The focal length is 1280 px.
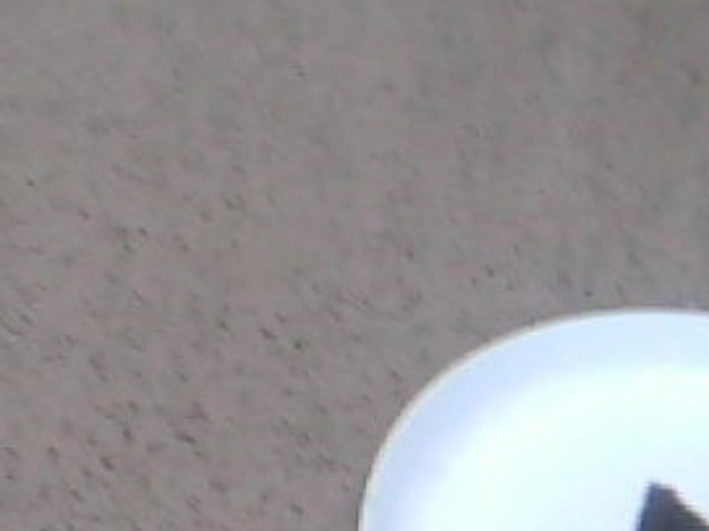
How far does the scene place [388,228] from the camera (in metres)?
0.44

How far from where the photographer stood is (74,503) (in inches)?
13.49

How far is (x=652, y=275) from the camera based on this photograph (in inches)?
17.03

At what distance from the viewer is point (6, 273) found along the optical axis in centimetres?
41.1

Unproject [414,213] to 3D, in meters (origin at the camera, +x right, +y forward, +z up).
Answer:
(0.021, 0.448, 0.018)

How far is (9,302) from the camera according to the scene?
40.0 centimetres

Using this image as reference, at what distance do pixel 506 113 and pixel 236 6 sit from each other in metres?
0.13

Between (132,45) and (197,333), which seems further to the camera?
(132,45)

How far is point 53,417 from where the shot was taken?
36.5 centimetres

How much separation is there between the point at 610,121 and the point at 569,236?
0.07m

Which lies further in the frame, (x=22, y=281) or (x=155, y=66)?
(x=155, y=66)

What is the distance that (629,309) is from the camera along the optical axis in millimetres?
420

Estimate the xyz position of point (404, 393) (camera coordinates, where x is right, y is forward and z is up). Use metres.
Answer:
(0.015, 0.384, -0.038)

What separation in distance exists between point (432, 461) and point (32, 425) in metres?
0.12

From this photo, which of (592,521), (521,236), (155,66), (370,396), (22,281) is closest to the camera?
(592,521)

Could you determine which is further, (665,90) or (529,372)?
(665,90)

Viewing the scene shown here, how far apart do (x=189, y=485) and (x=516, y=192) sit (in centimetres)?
17.3

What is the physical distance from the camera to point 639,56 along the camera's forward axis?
0.54 meters

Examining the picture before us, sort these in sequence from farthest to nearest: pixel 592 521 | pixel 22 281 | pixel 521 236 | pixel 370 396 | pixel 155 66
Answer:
pixel 155 66
pixel 521 236
pixel 22 281
pixel 370 396
pixel 592 521

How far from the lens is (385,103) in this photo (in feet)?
1.63

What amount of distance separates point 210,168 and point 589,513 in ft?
0.61

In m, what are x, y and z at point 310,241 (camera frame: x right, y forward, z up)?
(-0.015, 0.433, 0.008)

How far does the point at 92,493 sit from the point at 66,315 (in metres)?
0.07
